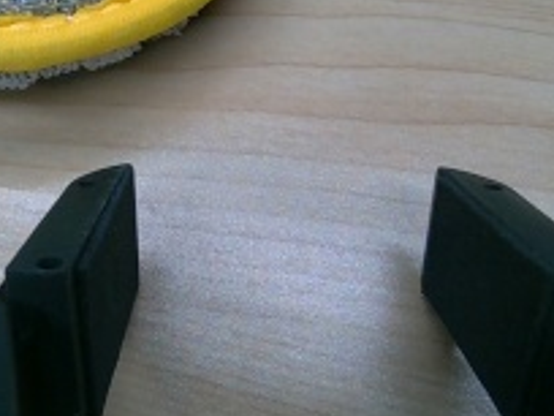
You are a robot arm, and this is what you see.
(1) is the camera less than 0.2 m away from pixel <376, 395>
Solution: yes
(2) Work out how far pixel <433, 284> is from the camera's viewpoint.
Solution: It's 0.103 m away.
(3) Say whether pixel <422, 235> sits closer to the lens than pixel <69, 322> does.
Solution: no
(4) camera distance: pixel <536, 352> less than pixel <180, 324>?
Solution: yes
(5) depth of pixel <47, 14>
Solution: That's 0.106 m.
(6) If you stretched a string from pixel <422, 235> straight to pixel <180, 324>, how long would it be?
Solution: Roughly 0.050 m in a straight line.
